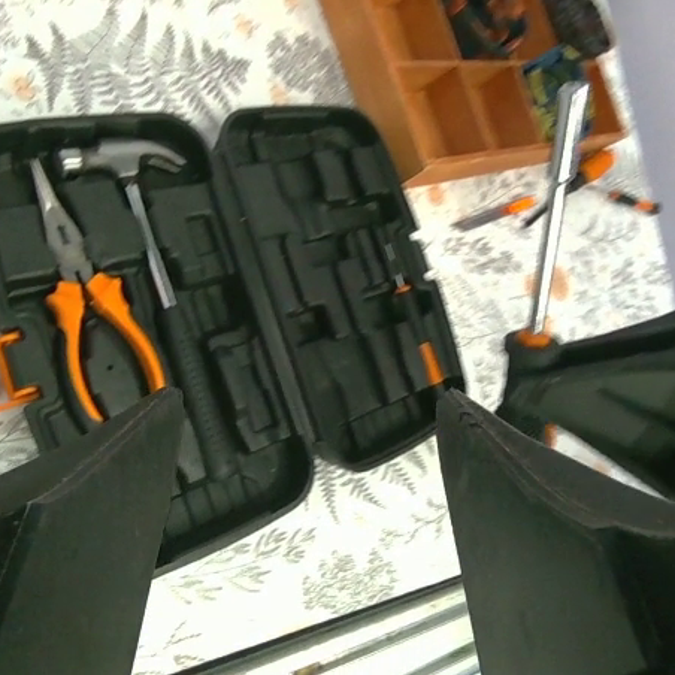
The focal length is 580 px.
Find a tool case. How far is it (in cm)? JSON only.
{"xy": [277, 224], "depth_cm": 39.8}
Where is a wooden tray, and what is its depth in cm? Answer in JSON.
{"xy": [453, 117], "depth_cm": 51.8}
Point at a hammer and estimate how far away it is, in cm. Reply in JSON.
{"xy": [120, 157], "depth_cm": 33.9}
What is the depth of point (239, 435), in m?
0.352
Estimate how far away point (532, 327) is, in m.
0.247
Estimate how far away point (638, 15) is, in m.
0.807
